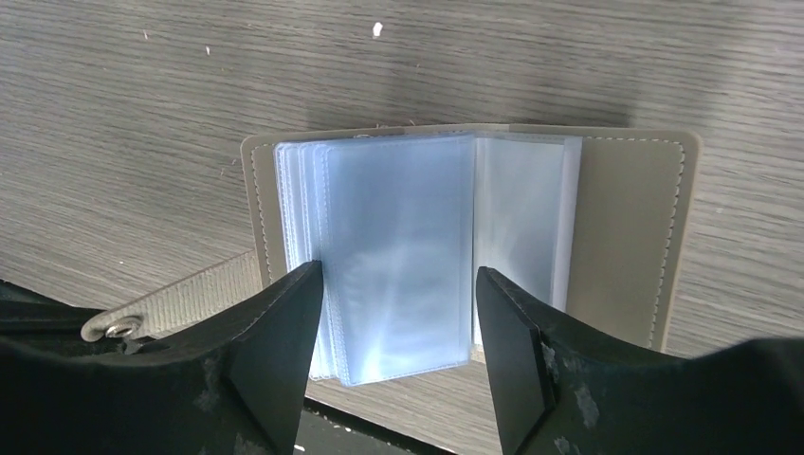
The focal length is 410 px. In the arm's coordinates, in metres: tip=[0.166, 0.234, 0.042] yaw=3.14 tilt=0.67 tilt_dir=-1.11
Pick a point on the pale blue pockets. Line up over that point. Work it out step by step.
Pale blue pockets: at (398, 237)
Spot straight below the gripper: (395, 275)
Gap right in the picture: about 0.000 m
Gap up in the picture: about 0.014 m
Picture right, in the arm's axes = (cos(yaw), sin(yaw)) = (cos(3.14), sin(3.14)) = (-1.000, 0.002)
Picture up, in the arm's axes = (-sin(yaw), cos(yaw)) = (-0.002, -1.000)
Move = gap right * picture right + gap up * picture up = 0.000 * (-1.000, 0.002) + 0.014 * (-0.002, -1.000) = (0.000, -0.014) m
Target = tip + move = (0.166, 0.234) + (0.000, -0.014) = (0.166, 0.220) m
Distance to move = sqrt(0.000^2 + (-0.014)^2) = 0.014 m
Lined up to begin with (within 0.02 m)? 0.014 < 0.02, so yes
